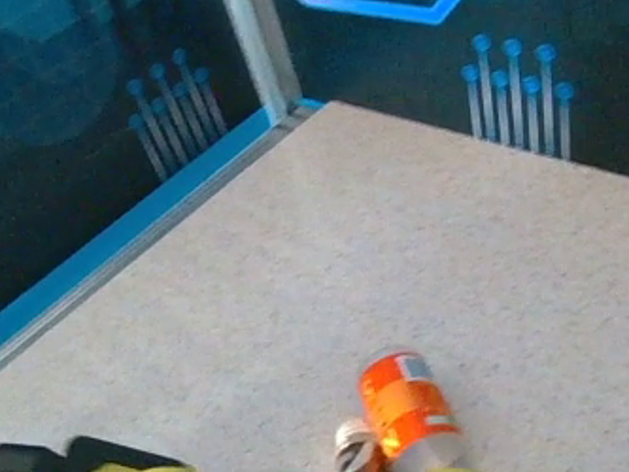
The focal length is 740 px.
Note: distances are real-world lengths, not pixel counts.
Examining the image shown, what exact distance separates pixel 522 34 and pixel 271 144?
1.226ft

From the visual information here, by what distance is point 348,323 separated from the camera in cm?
69.5

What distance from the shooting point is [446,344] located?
2.120ft

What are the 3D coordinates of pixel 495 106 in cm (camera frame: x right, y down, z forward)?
(19.7, -14.1, 80.9)

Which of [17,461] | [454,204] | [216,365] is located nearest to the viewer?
[17,461]

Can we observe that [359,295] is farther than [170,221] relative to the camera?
No

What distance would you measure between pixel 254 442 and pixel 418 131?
0.448m

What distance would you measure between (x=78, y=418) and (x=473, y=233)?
1.384 feet

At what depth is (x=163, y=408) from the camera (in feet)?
2.217

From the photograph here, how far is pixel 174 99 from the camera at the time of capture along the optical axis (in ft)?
3.108

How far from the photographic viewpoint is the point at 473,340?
64.2cm

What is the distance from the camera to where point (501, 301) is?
2.188ft

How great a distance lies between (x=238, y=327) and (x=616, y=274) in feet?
1.160

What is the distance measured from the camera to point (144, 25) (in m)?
0.884

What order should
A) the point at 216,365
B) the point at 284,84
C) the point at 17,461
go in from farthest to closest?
the point at 284,84
the point at 216,365
the point at 17,461

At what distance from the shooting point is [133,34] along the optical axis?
87.7cm

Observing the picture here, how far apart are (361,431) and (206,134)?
556 mm

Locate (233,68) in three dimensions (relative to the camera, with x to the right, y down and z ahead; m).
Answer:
(-0.110, -0.226, 1.000)

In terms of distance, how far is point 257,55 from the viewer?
3.290 ft

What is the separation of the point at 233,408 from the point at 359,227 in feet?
0.807

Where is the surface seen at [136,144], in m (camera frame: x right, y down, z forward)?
(-0.224, -0.115, 0.928)

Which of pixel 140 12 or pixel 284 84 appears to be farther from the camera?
pixel 284 84

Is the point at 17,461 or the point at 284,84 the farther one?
the point at 284,84
